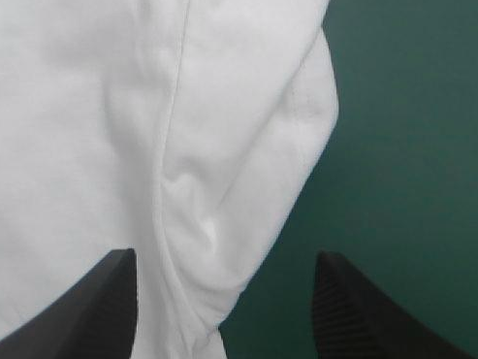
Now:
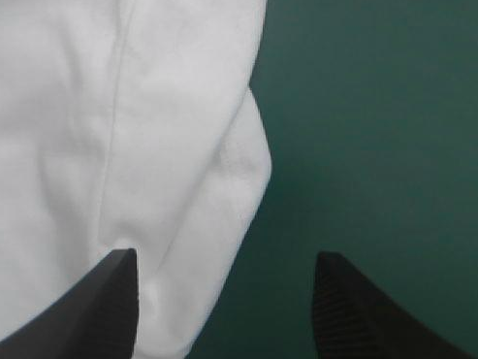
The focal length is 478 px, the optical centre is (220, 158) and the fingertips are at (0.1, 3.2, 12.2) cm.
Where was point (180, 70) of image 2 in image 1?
[252, 3]
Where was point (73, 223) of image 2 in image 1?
[136, 156]
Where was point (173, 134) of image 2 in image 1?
[241, 71]
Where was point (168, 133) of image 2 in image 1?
[236, 69]
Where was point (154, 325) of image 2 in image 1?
[212, 260]
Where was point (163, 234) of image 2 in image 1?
[225, 172]
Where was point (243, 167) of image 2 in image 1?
[310, 110]
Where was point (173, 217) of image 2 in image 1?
[236, 157]
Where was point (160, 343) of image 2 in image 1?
[217, 278]
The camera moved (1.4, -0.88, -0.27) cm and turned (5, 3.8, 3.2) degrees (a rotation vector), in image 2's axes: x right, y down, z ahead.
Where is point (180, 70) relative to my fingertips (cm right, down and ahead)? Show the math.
Same point in image 1: (252, 3)
Lens distortion: small
Without the rotation = (252, 3) rotated by (-5, -3.8, -3.2) degrees = (213, 48)
Parallax in x = 213 - 180 = 33 px
Pixels from centre = 213 - 220 = -7 px
Depth = (focal length * move right - pixels from centre * move ahead) / parallax = (478 * 1.4 - (-7) * (-0.27)) / 33 = (669.2 - 1.89) / 33 = 667.31 / 33 = 20.2 cm
Right of the camera = (x - centre x) * depth / focal length = (180 - 220) * 20.2 / 478 = -1.7 cm
Down from the camera = (y - centre y) * depth / focal length = (70 - 158) * 20.2 / 478 = -3.7 cm
From the fingertips = (right, down, depth) - fingertips = (-1.7, -3.7, 20.2) - (0.1, 3.2, 12.2) = (-1.8, -6.9, 8.0) cm
If I closed now, would that point be between the fingertips? no
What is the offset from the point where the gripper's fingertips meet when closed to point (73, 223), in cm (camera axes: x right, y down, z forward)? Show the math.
Same point in image 1: (136, 156)
Lens distortion: small
Without the rotation = (136, 156) rotated by (-5, -3.8, -3.2) degrees = (104, 204)
Parallax in x = 104 - 73 = 31 px
Pixels from centre = 104 - 220 = -116 px
Depth = (focal length * move right - pixels from centre * move ahead) / parallax = (478 * 1.4 - (-116) * (-0.27)) / 31 = (669.2 - 31.32) / 31 = 637.88 / 31 = 20.6 cm
Right of the camera = (x - centre x) * depth / focal length = (73 - 220) * 20.6 / 478 = -6.3 cm
Down from the camera = (y - centre y) * depth / focal length = (223 - 158) * 20.6 / 478 = 2.8 cm
From the fingertips = (right, down, depth) - fingertips = (-6.3, 2.8, 20.6) - (0.1, 3.2, 12.2) = (-6.4, -0.4, 8.4) cm
If I closed now, would that point be between the fingertips? no
